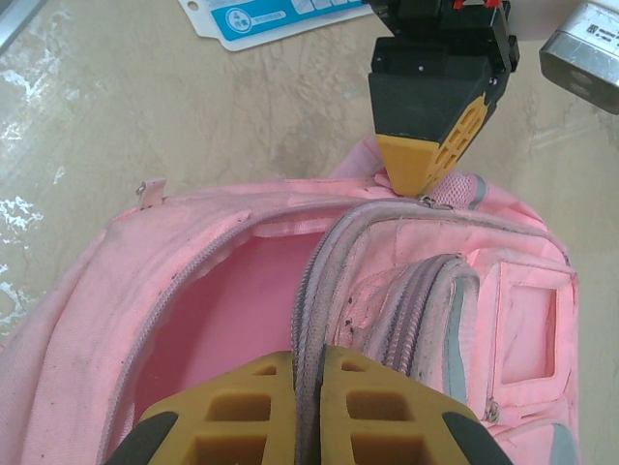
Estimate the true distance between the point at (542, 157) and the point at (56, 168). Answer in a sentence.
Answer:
A string stretched from the point at (542, 157) to the point at (56, 168) would measure 50 centimetres.
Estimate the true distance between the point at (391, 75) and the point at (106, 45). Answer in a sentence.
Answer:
A string stretched from the point at (391, 75) to the point at (106, 45) would measure 19 centimetres.
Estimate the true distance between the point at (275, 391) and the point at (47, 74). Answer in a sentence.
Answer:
A string stretched from the point at (275, 391) to the point at (47, 74) would measure 26 centimetres.
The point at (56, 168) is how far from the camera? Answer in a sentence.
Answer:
From where the picture was taken, the point at (56, 168) is about 23 centimetres away.
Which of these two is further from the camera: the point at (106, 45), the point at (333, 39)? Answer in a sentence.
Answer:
Between the point at (106, 45) and the point at (333, 39), the greater distance from the camera belongs to the point at (333, 39).
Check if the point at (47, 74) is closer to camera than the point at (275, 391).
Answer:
no
